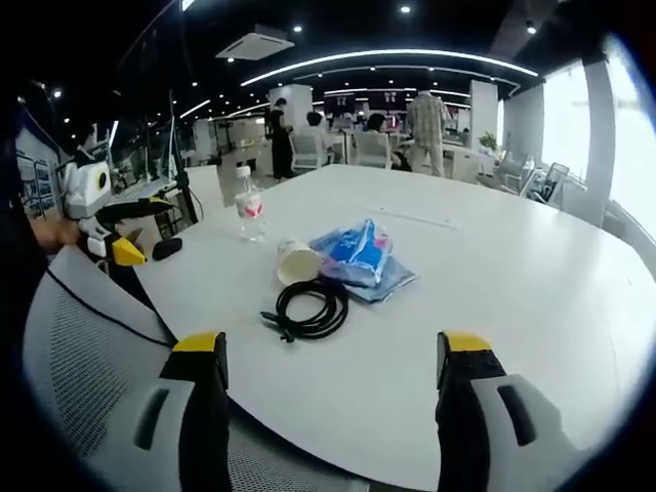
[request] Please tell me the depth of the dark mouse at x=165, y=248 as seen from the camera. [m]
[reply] Close to 0.454 m.
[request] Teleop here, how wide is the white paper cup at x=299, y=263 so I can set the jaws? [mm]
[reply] Looks like 71 mm.
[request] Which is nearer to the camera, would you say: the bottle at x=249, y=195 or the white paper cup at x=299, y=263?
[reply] The white paper cup, it seems.
